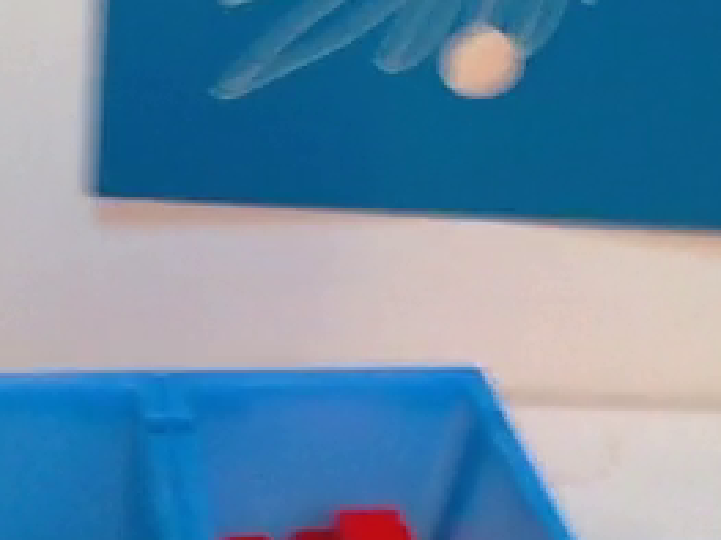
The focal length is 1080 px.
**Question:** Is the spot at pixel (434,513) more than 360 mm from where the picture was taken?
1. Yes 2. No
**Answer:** 1.

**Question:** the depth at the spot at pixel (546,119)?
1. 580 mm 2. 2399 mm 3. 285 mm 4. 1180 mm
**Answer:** 1.

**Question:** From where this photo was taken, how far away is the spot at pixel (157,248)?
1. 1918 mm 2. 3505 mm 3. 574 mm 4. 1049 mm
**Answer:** 3.

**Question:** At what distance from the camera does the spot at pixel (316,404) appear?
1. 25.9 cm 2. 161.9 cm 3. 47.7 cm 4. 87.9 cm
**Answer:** 3.

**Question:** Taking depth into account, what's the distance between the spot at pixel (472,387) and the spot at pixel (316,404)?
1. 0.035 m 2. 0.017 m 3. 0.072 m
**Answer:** 3.

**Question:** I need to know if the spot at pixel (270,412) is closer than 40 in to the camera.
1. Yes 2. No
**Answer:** 1.

